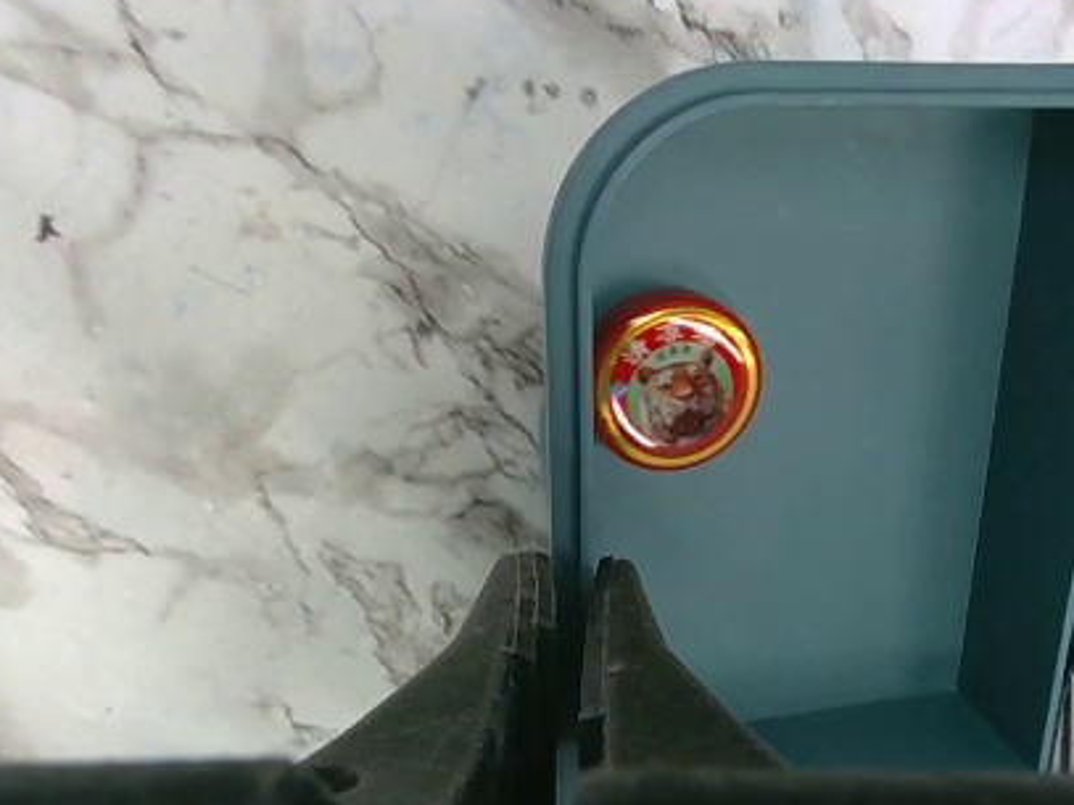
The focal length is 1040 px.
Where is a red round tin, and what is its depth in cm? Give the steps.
Pixel: (676, 368)
Edges: (678, 291), (678, 468)
Apparent span = 468 - 291 = 177 px
Physical span ≈ 2.7 cm
Depth = focal length · physical span / apparent span = 1040 · 2.7 / 177 = 15.9 cm
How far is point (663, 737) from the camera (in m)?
0.081
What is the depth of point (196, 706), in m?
0.331
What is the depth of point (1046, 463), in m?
0.174
